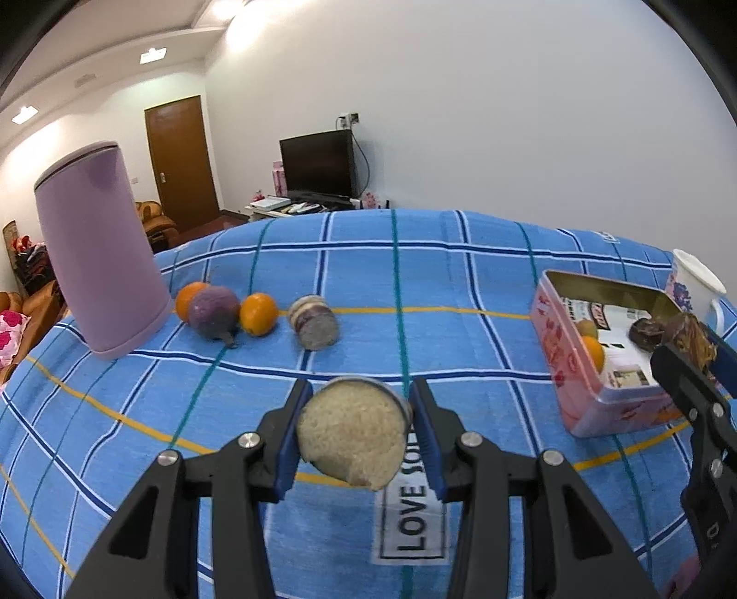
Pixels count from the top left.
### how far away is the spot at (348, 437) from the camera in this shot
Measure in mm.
78 mm.

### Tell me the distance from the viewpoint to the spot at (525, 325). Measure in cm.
23.5 cm.

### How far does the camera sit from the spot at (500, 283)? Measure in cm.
27.0 cm.

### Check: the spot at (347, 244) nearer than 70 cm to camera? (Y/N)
Y.

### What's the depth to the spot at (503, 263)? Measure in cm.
27.4 cm.

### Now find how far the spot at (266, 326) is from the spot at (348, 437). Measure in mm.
186 mm.

